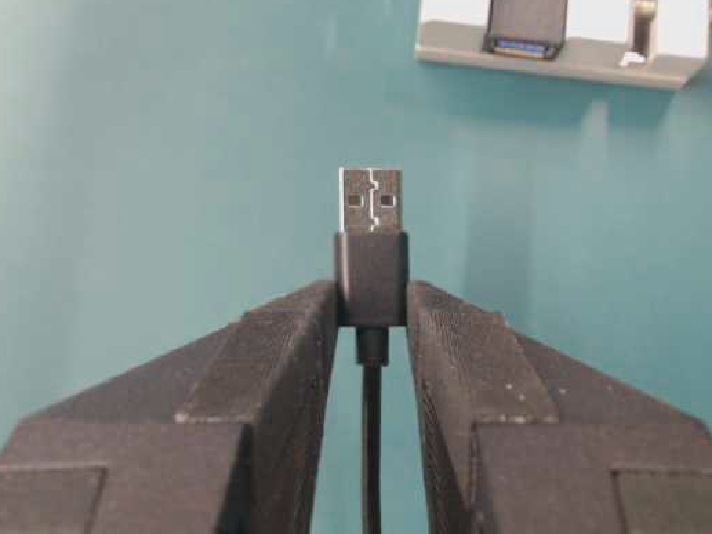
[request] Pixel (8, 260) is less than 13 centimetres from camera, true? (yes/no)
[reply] no
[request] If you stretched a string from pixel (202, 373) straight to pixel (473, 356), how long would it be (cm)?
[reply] 3
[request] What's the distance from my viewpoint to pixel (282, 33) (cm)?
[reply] 22
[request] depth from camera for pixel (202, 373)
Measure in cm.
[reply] 10
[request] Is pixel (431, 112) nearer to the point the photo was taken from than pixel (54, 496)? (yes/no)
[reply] no
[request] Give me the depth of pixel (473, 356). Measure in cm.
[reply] 11
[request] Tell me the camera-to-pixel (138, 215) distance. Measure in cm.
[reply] 21
